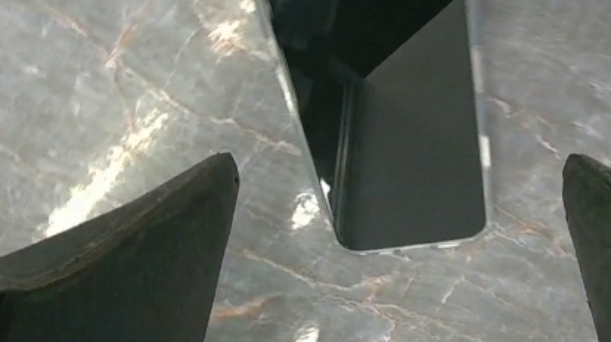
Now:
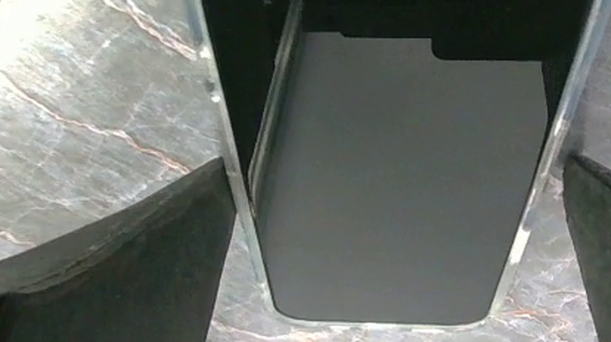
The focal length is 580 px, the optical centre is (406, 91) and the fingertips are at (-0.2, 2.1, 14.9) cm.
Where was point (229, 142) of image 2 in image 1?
[294, 115]
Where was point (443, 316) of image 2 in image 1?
[457, 228]
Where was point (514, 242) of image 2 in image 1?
[479, 146]
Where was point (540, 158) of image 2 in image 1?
[472, 78]
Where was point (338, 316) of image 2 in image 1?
[384, 245]
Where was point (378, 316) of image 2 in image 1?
[412, 238]
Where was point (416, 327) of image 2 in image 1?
[442, 246]
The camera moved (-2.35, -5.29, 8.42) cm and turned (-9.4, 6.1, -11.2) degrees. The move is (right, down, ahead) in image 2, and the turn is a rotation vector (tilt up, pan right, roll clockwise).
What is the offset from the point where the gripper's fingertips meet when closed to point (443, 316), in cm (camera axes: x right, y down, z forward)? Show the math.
In image 1: (457, 228)
Lens distortion: small
With the camera's turn undone = (457, 228) rotated by (9.4, -6.1, 11.2) degrees = (377, 132)
Parallax in y = 132 − 316 = -184 px
Pixels from centre = 132 − 91 = 41 px
Depth = (focal length × move down − pixels from centre × move ahead) / parallax = (580 × (-5.29) − 41 × 8.42) / (-184) = (-3068.2 − 345.22) / (-184) = -3413.42 / (-184) = 18.6 cm
Right of the camera = (x − centre x) × depth / focal length = (443 − 406) × 18.6 / 580 = 1.2 cm
Down from the camera = (y − centre y) × depth / focal length = (316 − 91) × 18.6 / 580 = 7.2 cm
Offset = (right, down, depth) − fingertips = (1.2, 7.2, 18.6) − (-0.2, 2.1, 14.9) = (1.4, 5.1, 3.7) cm
If I closed now, would that point be between the fingertips? no
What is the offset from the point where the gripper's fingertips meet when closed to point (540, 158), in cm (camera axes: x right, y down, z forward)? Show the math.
In image 1: (472, 78)
Lens distortion: small
With the camera's turn undone = (472, 78) rotated by (9.4, -6.1, 11.2) degrees = (421, -10)
Parallax in y = -10 − 158 = -168 px
Pixels from centre = -10 − 91 = -101 px
Depth = (focal length × move down − pixels from centre × move ahead) / parallax = (580 × (-5.29) − (-101) × 8.42) / (-168) = (-3068.2 − (-850.42)) / (-168) = -2217.78 / (-168) = 13.2 cm
Right of the camera = (x − centre x) × depth / focal length = (540 − 406) × 13.2 / 580 = 3.0 cm
Down from the camera = (y − centre y) × depth / focal length = (158 − 91) × 13.2 / 580 = 1.5 cm
Offset = (right, down, depth) − fingertips = (3.0, 1.5, 13.2) − (-0.2, 2.1, 14.9) = (3.2, -0.6, -1.7) cm
If I closed now, would that point be between the fingertips? maybe
